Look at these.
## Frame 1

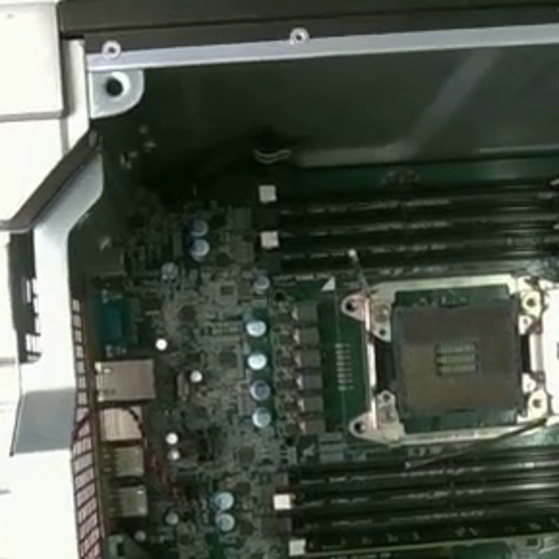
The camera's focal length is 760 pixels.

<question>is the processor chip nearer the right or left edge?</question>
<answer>right</answer>
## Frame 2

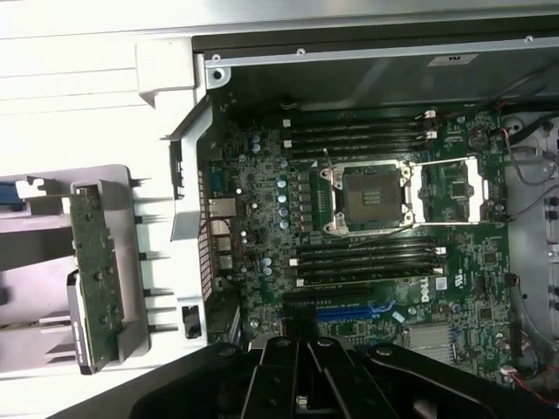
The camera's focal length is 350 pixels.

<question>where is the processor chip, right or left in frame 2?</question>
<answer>right</answer>
